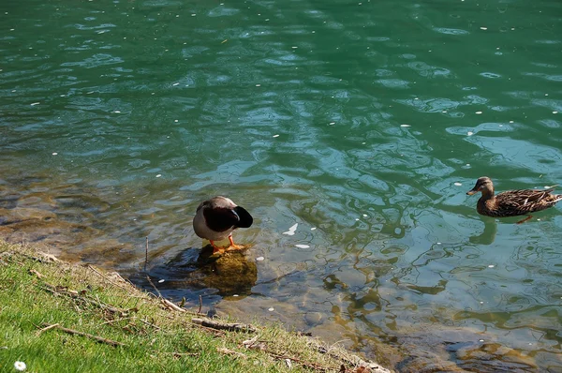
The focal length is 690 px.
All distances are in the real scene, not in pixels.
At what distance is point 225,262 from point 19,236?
303cm

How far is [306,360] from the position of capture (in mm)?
6285

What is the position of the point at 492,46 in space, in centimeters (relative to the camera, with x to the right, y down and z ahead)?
(537, -356, 1753)

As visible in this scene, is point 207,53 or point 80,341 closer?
point 80,341

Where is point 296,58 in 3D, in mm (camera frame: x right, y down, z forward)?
(402, -3330, 17969)

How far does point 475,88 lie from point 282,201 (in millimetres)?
6331

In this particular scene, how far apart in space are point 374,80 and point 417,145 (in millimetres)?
3826

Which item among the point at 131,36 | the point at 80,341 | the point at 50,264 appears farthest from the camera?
the point at 131,36

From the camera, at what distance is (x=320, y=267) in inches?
367

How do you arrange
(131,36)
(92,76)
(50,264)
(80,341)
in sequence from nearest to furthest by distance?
(80,341), (50,264), (92,76), (131,36)

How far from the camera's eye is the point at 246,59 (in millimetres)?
18109

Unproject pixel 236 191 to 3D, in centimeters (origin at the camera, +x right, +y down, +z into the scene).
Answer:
(-75, 9, 1162)

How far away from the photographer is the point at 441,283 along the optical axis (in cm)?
891

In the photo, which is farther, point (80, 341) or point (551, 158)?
point (551, 158)

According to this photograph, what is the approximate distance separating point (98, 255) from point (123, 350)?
4.49m

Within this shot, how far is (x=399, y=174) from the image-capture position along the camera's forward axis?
467 inches

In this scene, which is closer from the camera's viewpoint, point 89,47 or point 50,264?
point 50,264

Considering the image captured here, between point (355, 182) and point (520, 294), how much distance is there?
3.84 metres

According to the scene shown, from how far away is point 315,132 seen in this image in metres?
13.7

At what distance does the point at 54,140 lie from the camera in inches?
551

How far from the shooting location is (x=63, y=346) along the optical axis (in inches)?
203

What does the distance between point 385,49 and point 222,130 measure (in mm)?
6130

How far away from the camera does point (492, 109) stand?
46.4 ft
